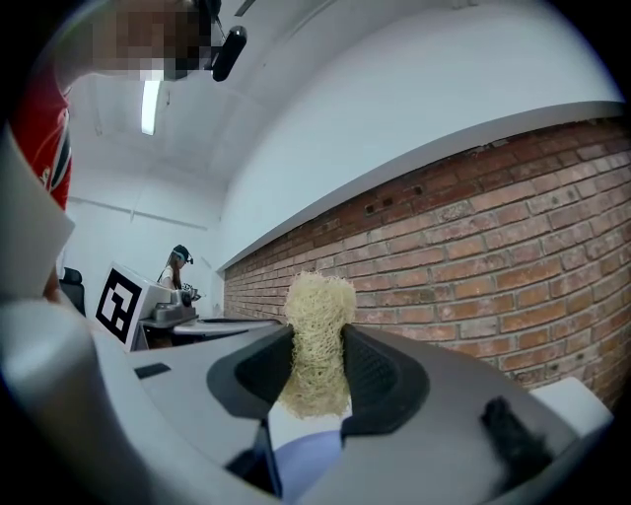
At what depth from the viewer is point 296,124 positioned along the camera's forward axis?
94.3cm

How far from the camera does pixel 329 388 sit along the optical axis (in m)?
0.09

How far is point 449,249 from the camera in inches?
14.39

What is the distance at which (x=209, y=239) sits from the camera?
214.9cm

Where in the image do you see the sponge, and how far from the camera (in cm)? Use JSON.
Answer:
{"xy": [318, 335], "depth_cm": 9.7}

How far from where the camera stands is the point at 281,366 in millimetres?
87

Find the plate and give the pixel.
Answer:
(306,464)

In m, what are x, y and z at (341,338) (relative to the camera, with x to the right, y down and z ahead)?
(0.018, 0.065, 0.102)

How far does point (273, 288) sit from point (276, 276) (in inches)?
3.55

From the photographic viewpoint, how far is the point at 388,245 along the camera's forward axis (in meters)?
0.51

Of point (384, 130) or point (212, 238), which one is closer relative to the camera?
point (384, 130)

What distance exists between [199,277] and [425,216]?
264.9cm

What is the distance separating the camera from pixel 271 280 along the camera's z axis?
1.05 m

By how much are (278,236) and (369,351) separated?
0.95m

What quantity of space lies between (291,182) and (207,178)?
8.697 feet

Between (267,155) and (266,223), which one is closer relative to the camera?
(266,223)

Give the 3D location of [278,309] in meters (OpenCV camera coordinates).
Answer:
(-0.253, 0.375, 0.926)

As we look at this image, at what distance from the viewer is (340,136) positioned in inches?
22.69

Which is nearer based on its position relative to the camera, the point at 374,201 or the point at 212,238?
the point at 374,201
